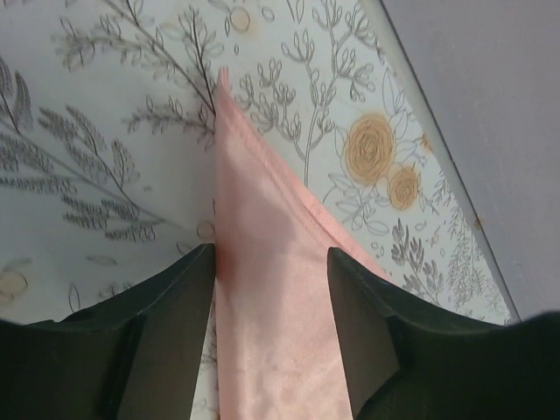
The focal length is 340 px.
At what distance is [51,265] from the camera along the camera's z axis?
128mm

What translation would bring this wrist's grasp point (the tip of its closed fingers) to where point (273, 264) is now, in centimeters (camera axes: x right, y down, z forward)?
(0.1, 0.8, 2.3)

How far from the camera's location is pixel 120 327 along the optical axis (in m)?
0.062

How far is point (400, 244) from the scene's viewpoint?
227 millimetres

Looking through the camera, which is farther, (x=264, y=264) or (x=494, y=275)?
(x=494, y=275)

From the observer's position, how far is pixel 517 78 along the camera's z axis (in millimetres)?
177

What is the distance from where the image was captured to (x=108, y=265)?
138 millimetres

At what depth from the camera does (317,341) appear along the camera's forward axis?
199 millimetres

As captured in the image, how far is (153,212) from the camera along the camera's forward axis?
0.466ft

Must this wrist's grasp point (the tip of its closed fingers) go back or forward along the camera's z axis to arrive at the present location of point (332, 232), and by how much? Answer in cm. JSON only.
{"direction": "forward", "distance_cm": 4.1}

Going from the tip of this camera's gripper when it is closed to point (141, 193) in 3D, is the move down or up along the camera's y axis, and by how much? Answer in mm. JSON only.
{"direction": "up", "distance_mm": 26}

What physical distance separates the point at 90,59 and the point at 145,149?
0.116 feet

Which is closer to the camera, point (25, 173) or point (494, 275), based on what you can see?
point (25, 173)

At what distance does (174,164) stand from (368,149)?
109 millimetres

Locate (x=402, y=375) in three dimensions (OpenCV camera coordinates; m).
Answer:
(0.025, 0.031, 0.065)

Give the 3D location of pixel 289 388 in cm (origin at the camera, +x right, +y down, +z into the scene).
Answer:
(0.9, 10.0, 19.6)

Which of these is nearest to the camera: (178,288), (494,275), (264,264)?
(178,288)

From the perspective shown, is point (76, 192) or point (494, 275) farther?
point (494, 275)

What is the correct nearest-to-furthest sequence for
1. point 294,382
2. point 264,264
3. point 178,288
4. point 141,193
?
point 178,288 < point 141,193 < point 264,264 < point 294,382

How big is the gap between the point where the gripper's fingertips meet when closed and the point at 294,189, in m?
0.038

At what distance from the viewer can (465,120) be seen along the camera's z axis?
223 millimetres

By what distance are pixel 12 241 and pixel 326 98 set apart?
147mm

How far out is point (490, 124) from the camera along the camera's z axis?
0.212 m

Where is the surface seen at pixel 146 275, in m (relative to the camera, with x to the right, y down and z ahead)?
(-0.054, 0.027, 0.146)

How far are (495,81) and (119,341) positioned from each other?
218mm

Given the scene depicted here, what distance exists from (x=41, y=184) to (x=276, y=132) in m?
0.098

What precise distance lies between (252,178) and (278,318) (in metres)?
0.077
